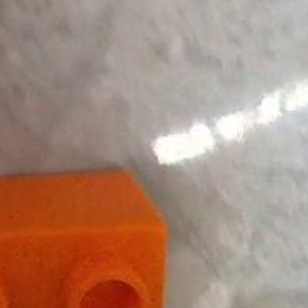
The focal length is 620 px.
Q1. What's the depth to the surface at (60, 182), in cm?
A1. 8.6 cm.

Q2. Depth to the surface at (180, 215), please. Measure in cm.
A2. 9.9 cm.

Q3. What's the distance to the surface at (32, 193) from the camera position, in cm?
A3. 8.1 cm.

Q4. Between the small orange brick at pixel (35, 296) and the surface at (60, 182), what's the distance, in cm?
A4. 1.9 cm.

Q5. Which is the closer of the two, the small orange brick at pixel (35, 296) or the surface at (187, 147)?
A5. The small orange brick at pixel (35, 296).

